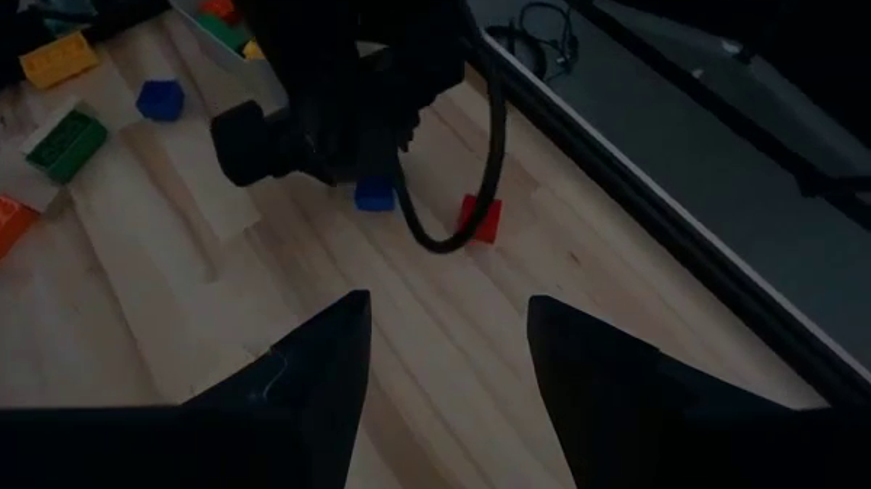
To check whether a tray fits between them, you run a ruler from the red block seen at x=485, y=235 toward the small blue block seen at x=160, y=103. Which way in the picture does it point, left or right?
left
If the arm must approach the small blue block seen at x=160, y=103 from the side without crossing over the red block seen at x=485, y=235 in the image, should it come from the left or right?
left
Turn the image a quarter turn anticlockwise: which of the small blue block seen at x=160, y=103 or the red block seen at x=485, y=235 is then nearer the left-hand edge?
the small blue block
